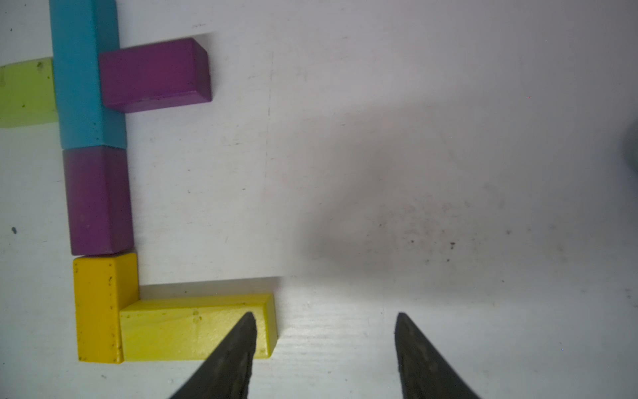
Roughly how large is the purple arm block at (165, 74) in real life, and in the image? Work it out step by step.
Physical span ≈ 6.2 cm
Endpoints: (101, 83), (208, 68)
Apparent span = √((208 - 101)² + (83 - 68)²) = 108 px
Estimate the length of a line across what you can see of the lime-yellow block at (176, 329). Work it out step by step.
Physical span ≈ 9.3 cm
Endpoints: (122, 332), (275, 325)
Apparent span = √((275 - 122)² + (332 - 325)²) = 153 px
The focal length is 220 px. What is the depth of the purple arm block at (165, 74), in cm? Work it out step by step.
Distance = focal length × physical span / apparent span = 220 × 6.2 / 108 = 12.6 cm
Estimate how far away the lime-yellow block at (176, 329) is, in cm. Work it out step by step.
Distance = focal length × physical span / apparent span = 220 × 9.3 / 153 = 13.4 cm
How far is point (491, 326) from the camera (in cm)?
12.3
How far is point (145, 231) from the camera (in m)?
0.144
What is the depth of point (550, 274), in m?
0.120
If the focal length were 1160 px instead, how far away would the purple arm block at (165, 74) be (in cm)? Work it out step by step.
Distance = focal length × physical span / apparent span = 1160 × 6.2 / 108 = 66.6 cm
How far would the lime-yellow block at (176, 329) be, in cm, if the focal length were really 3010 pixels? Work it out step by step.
Distance = focal length × physical span / apparent span = 3010 × 9.3 / 153 = 183.0 cm
